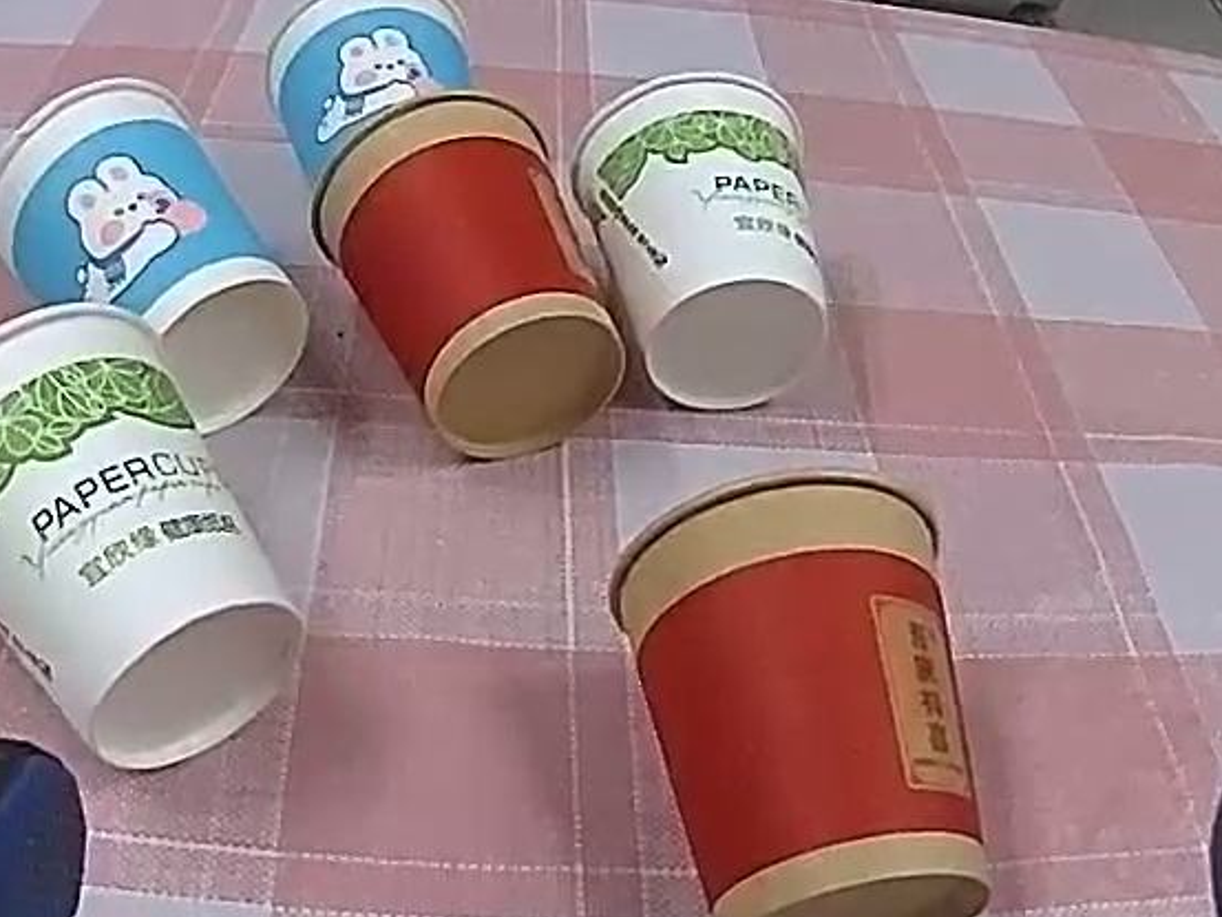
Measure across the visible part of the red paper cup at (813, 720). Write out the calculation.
Physical size ≈ 5.8 cm
Opposite edges: (662, 745), (958, 697)
Apparent size = √((958 − 662)² + (745 − 697)²) = 300 px
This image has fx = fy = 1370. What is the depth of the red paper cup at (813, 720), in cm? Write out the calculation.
Distance = focal length × physical size ÷ apparent size = 1370 × 5.8 ÷ 300 = 26.5 cm
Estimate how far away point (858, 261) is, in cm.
47.4
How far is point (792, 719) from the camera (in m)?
0.246
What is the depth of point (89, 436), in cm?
26.8
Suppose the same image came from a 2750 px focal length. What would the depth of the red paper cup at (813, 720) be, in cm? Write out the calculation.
Distance = focal length × physical size ÷ apparent size = 2750 × 5.8 ÷ 300 = 53.2 cm
